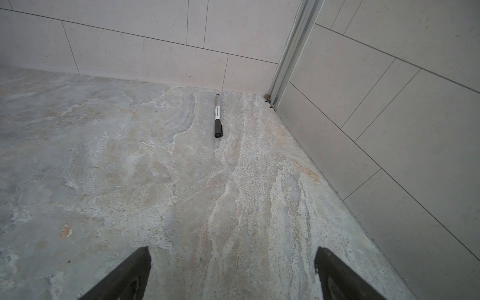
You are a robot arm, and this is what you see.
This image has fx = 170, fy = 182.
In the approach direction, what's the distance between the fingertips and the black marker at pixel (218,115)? 26 centimetres
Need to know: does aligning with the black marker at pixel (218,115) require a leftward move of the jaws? yes
